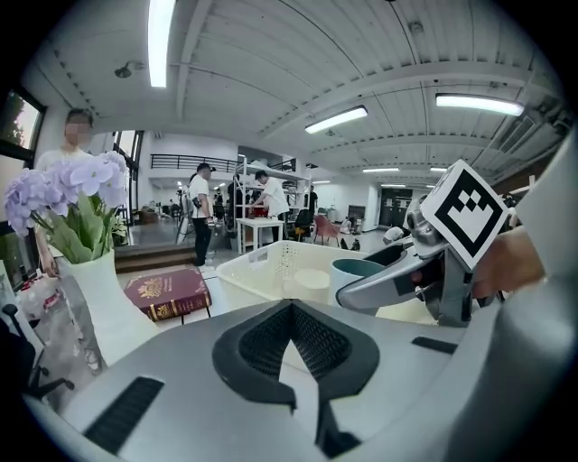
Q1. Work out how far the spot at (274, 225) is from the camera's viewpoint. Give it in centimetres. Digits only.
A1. 218.3

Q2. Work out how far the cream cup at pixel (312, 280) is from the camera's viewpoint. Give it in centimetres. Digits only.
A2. 27.8

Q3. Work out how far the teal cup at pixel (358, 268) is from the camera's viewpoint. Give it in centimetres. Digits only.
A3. 19.4

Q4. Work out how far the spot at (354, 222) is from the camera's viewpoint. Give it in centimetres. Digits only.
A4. 475.0

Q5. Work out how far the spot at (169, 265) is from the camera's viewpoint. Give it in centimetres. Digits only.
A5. 185.8

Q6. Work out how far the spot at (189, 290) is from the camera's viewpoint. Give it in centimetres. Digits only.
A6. 27.0

